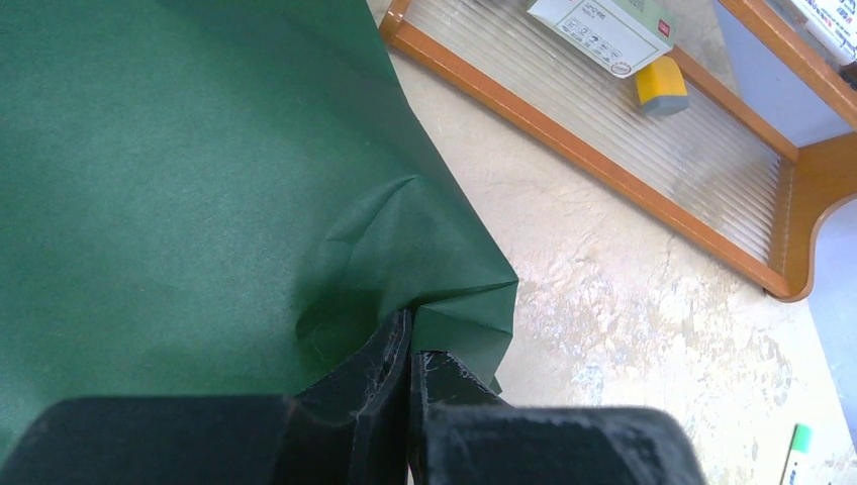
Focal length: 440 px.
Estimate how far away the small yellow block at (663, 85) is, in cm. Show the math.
Real size ~ 4.1 cm
Opposite edges: (638, 92), (683, 81)
Size in pixels = sqrt((683 - 638)**2 + (92 - 81)**2) = 46 px
Depth = focal length * real size / size in pixels = 440 * 4.1 / 46 = 39.2 cm
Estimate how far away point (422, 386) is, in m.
0.082
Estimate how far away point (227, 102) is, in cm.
18.6
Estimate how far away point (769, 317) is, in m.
0.474
